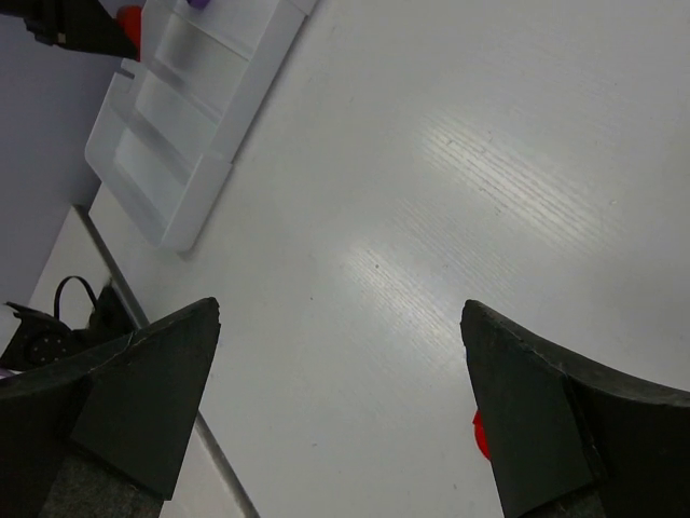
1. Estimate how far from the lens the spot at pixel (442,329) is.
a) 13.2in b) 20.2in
a
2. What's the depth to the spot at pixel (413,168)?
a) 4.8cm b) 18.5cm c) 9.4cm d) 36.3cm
d
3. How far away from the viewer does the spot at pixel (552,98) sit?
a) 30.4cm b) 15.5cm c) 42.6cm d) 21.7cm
a
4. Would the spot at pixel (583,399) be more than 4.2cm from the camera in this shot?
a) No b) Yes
b
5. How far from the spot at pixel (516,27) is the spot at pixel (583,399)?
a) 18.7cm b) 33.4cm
b
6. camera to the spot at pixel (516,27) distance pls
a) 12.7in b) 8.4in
a
